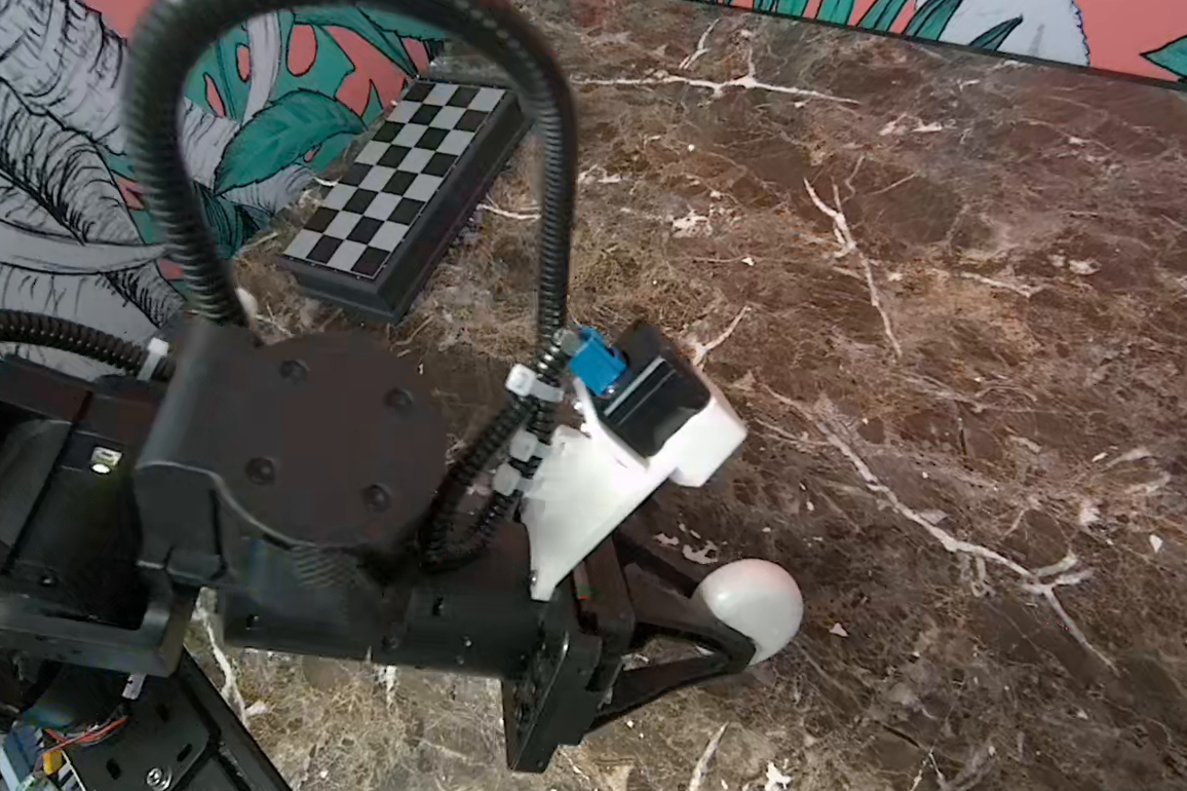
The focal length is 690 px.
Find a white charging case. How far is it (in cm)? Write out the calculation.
Position in the image: (756, 602)
Opposite edges: (720, 568), (790, 640)
Apparent size = √((790 − 720)² + (640 − 568)²) = 100 px
True size ≈ 4.4 cm
Distance = focal length × true size ÷ apparent size = 690 × 4.4 ÷ 100 = 30.4 cm
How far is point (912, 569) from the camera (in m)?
0.381
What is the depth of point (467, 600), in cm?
23.9
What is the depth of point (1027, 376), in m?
0.418
